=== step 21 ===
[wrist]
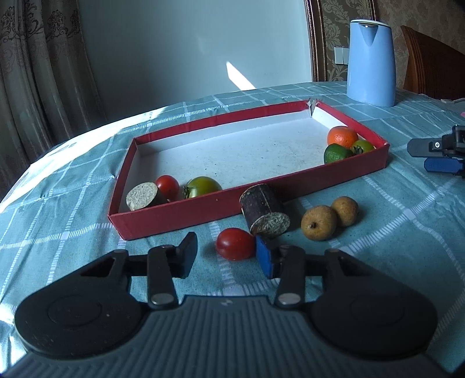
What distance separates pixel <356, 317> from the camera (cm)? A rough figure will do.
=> 4 cm.
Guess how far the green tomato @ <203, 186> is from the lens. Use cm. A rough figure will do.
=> 19 cm.
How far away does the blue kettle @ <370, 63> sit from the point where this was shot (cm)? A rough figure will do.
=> 38 cm.
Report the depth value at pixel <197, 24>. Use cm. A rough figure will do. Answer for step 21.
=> 86 cm.
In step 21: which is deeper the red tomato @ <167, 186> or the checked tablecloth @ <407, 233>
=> The red tomato.
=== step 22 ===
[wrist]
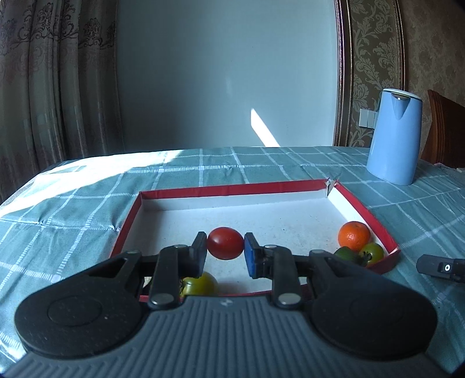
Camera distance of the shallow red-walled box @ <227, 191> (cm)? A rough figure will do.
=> 32 cm.
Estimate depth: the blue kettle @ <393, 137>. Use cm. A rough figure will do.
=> 39 cm.
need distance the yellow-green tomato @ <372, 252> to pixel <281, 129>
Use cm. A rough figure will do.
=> 94 cm.
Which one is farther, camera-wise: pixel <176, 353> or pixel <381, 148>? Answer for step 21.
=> Pixel <381, 148>.
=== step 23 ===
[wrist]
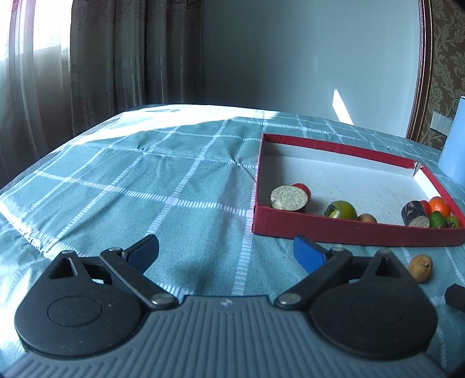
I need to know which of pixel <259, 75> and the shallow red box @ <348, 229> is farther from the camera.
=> Pixel <259, 75>.
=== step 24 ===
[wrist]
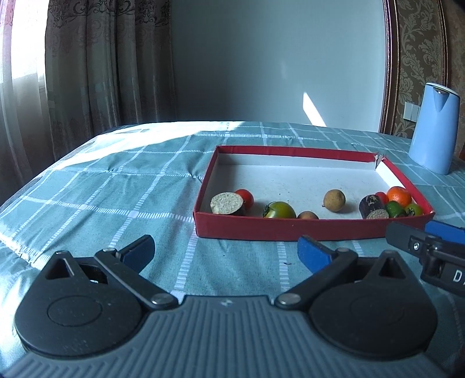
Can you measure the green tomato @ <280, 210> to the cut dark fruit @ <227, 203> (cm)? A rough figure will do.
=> 5 cm.
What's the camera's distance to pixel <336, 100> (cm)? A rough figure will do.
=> 95 cm.
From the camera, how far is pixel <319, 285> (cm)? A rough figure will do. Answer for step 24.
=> 7 cm.
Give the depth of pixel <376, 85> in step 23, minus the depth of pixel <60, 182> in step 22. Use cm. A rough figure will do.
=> 38 cm.
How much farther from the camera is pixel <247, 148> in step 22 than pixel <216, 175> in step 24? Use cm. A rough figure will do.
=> 28 cm.
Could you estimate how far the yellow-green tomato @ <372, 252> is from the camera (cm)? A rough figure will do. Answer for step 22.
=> 19 cm.
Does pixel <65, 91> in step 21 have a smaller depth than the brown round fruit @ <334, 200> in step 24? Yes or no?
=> No.
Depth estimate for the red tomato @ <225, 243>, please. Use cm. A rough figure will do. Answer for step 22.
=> 13 cm.
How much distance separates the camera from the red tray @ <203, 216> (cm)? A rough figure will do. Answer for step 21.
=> 19 cm.
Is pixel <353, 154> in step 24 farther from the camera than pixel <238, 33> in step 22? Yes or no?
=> No.
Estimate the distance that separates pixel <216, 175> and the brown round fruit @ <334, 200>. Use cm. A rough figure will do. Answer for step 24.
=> 18 cm.
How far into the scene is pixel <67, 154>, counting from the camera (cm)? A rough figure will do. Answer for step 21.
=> 43 cm.
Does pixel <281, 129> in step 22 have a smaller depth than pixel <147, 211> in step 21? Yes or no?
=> No.
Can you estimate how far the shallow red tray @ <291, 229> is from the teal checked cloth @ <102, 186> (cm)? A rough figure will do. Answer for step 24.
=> 29 cm.
